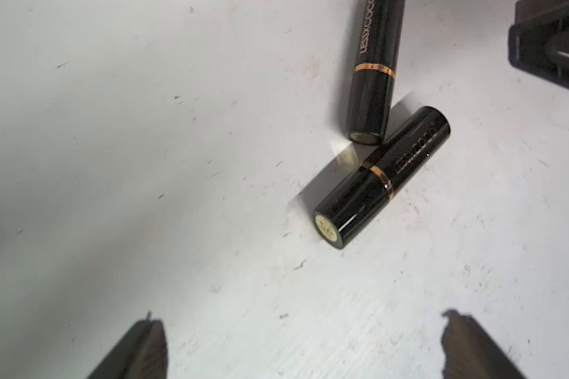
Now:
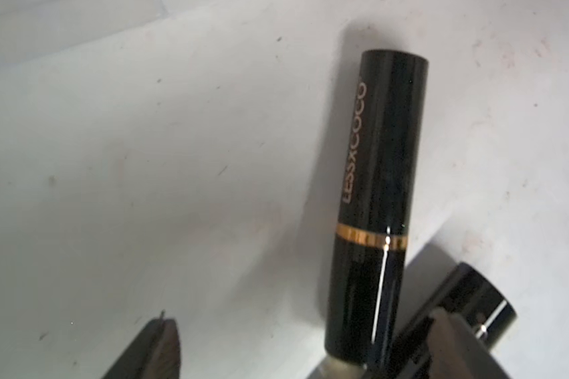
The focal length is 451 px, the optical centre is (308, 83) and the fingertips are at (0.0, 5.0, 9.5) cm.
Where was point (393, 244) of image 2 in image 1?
[391, 72]
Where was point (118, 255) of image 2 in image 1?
[226, 62]
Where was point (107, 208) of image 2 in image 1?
[222, 34]
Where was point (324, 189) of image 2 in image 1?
[347, 54]
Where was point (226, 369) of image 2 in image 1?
[283, 145]
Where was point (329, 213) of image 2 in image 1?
[350, 64]
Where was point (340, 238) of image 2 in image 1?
[360, 71]
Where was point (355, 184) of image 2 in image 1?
[369, 42]
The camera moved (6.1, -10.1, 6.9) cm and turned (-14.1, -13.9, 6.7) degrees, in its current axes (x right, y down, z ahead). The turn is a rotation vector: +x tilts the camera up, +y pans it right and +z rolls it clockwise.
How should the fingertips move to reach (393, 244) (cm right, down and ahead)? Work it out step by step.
Match in image 1: (391, 72)
Lens distortion: small
Corrected for the turn = (391, 72) rotated by (14.1, 13.9, -6.7) degrees = (509, -66)
Shift in y = -66 - 244 = -310 px
Pixels from centre = -66 - 83 = -149 px
Depth = (focal length * move down - pixels from centre * move ahead) / shift = (451 * (-10.1) - (-149) * 6.9) / (-310) = (-4555.1 - (-1028.1)) / (-310) = -3527 / (-310) = 11.4 cm
Right of the camera ≈ 2.2 cm
Down from the camera ≈ 3.8 cm
From the fingertips = (right, down, depth) - fingertips = (2.2, 3.8, 11.4) - (0.0, 5.0, 9.5) = (2.2, -1.2, 1.9) cm
Is that point where the fingertips would close? no
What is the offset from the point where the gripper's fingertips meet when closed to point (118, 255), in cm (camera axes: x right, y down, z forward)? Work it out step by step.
Match in image 1: (226, 62)
Lens distortion: small
Corrected for the turn = (226, 62) rotated by (14.1, 13.9, -6.7) degrees = (327, -48)
Shift in y = -48 - 255 = -303 px
Pixels from centre = -48 - 83 = -131 px
Depth = (focal length * move down - pixels from centre * move ahead) / shift = (451 * (-10.1) - (-131) * 6.9) / (-303) = (-4555.1 - (-903.9)) / (-303) = -3651.2 / (-303) = 12.1 cm
Right of the camera ≈ -5.1 cm
Down from the camera ≈ 4.3 cm
From the fingertips = (right, down, depth) - fingertips = (-5.1, 4.3, 12.1) - (0.0, 5.0, 9.5) = (-5.1, -0.7, 2.6) cm
Is that point where the fingertips would close? no
